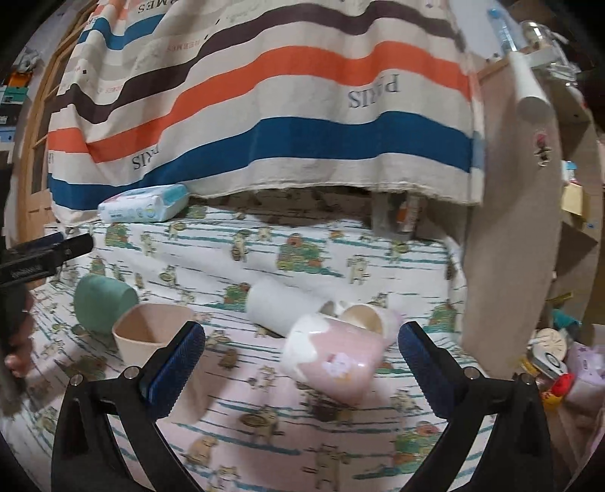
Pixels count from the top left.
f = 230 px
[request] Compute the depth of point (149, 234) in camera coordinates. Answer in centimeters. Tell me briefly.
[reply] Along the camera's viewing axis, point (149, 234) is 37.4 cm out.
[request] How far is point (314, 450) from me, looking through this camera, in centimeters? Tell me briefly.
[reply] The depth of point (314, 450) is 15.3 cm.
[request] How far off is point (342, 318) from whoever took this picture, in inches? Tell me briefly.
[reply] Point (342, 318) lies at roughly 12.7 in from the camera.
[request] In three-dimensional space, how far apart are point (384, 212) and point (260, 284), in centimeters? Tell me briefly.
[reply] The estimated distance from point (260, 284) to point (384, 212) is 22.6 cm.
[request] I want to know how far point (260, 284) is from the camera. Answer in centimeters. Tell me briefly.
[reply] The camera is separated from point (260, 284) by 33.8 cm.
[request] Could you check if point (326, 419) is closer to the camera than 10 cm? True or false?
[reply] False.
